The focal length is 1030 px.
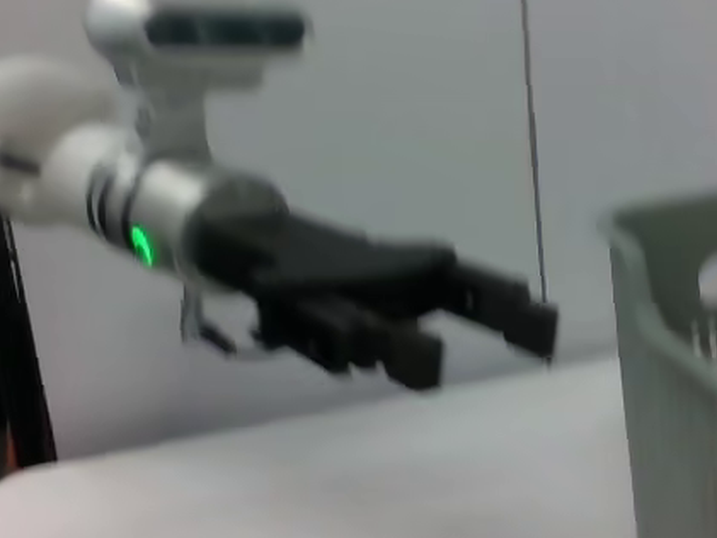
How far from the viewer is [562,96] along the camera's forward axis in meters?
0.773

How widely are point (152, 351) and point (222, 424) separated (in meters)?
0.081

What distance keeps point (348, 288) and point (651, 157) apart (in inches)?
17.91

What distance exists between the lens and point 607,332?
832mm

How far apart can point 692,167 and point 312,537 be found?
417 mm

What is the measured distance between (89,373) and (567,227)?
38.3 centimetres

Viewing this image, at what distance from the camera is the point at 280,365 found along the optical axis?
80.5cm

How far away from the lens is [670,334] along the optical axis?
426 mm

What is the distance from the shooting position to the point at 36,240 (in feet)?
2.480

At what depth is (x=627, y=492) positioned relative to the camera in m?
0.616

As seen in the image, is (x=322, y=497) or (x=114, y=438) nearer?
(x=322, y=497)

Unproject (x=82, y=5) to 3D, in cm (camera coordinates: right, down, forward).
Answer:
(-18.9, -18.1, 71.3)

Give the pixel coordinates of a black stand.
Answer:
(0,293)

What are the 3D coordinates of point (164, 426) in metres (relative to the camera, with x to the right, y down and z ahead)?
(-0.149, 0.121, 0.807)

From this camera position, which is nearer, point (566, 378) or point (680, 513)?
point (680, 513)

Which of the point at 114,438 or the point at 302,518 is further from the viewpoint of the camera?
the point at 114,438

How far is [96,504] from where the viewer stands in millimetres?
695

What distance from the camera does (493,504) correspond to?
0.622 metres
